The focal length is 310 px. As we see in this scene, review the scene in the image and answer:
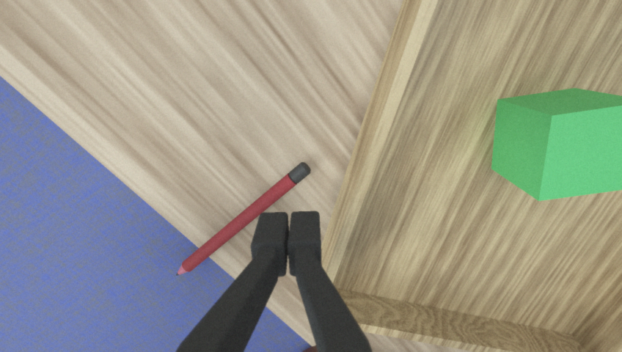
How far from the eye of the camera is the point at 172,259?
0.597 ft

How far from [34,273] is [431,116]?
0.777ft

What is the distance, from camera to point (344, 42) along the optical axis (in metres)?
0.136

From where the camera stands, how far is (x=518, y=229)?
171mm

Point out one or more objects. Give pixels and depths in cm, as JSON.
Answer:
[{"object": "cube", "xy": [560, 143], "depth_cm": 11.6}, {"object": "pen", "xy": [246, 217], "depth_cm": 16.1}, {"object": "tray", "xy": [447, 200], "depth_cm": 16.4}]

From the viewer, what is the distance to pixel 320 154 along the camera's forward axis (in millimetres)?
156

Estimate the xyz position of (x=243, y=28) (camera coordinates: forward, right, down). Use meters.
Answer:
(0.133, -0.029, -0.062)

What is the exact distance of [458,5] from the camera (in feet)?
0.421

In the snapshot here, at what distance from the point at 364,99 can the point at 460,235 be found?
0.306 ft

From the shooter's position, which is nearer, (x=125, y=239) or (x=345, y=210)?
(x=345, y=210)

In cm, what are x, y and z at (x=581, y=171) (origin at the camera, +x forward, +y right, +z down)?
(12.1, 10.4, -0.2)

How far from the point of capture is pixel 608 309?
18.7 cm

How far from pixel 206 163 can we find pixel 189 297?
0.092 metres

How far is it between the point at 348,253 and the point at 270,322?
0.074m

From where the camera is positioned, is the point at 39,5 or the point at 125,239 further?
the point at 125,239

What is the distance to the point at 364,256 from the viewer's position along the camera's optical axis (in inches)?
6.96

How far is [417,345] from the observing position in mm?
210

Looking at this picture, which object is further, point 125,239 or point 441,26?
point 125,239
